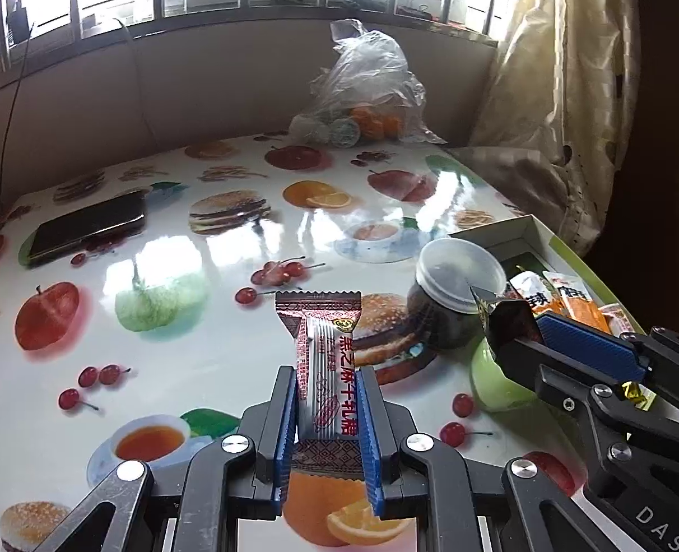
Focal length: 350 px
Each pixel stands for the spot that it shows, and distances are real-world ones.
Q1. Tell me how far it is between pixel <58, 465> and pixel <68, 409>.
A1. Approximately 0.043m.

Q2. Camera distance of pixel <68, 409>?
A2. I'd estimate 0.171m.

Q3. Distance, pixel <213, 319> to pixel <131, 170>?
A3. About 0.314m apart.

Q4. what depth is pixel <131, 170> at
A4. Roughly 0.406m.

